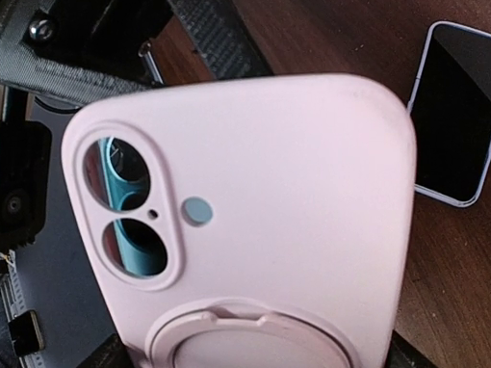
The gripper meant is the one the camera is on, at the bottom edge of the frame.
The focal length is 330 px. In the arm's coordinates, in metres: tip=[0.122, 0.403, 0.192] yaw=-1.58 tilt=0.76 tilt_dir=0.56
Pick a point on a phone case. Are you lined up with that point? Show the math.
Phone case: pixel (268, 313)
Where the gripper would land if lowered vertically: (255, 352)
Offset right in the image ≈ 0.016 m
Offset up in the image ≈ 0.019 m
Image right, in the arm's axes = (cos(yaw), sin(yaw)) = (cos(-1.58), sin(-1.58)) = (-0.009, -1.000)
Image up, in the arm's axes = (-sin(yaw), cos(yaw)) = (1.000, -0.009)
Move = offset right × image right + offset up × image up = 0.016 × (-0.009, -1.000) + 0.019 × (1.000, -0.009) = (0.019, -0.016) m
New position = tip + move = (0.122, 0.403) + (0.019, -0.016) = (0.141, 0.387) m
Length of the move = √(0.019² + (-0.016)²) = 0.025 m
Lined up (within 0.02 m)? 0.025 ≥ 0.02, so no
